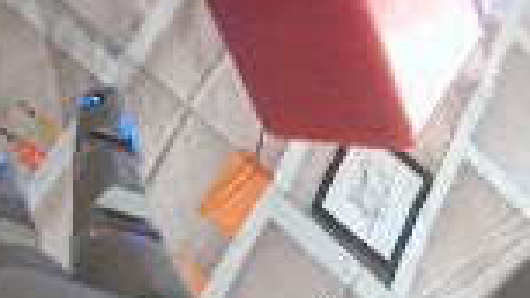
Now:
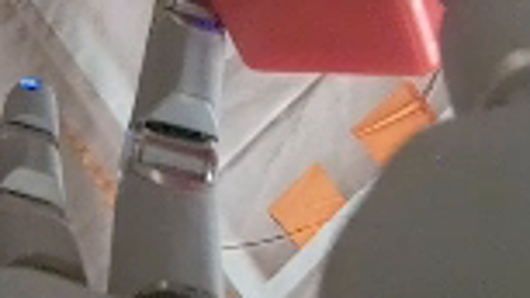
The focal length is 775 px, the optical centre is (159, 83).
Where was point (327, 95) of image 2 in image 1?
[165, 181]
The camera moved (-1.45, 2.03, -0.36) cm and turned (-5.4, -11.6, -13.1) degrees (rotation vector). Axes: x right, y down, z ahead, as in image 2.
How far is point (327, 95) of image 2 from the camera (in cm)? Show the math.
In image 1: (165, 181)
Lens distortion: small, but non-square pixels can throw off triangulation
Depth ≈ 62.2 cm
